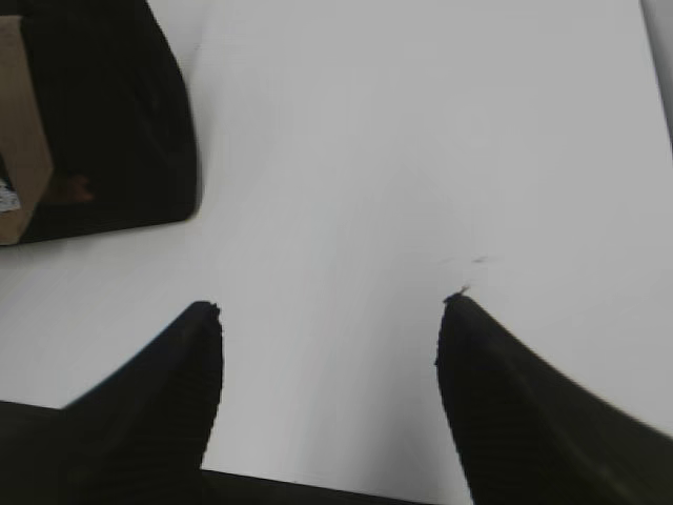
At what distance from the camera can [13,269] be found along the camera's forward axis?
414mm

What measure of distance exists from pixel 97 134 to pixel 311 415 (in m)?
0.243

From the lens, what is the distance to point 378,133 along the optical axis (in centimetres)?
48.3

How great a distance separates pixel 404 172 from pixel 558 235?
144 mm

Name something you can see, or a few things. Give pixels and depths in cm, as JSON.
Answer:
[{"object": "black bag", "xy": [106, 126], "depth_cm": 32.8}]

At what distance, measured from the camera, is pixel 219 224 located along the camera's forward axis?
1.440 ft

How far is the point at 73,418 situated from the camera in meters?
0.073

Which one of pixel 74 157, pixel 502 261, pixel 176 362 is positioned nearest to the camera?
pixel 176 362

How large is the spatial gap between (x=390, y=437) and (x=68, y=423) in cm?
33.6

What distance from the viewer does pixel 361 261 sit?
16.93 inches

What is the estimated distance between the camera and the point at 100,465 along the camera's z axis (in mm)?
62

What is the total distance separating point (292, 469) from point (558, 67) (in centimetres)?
44.7

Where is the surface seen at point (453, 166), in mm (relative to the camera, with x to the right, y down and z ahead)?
(105, -61, 471)

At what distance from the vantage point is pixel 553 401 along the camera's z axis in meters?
0.077

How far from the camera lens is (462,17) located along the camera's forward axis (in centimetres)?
54.7

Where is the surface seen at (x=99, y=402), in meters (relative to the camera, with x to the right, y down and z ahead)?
(-0.036, 0.025, 0.077)

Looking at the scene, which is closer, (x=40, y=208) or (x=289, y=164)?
(x=40, y=208)
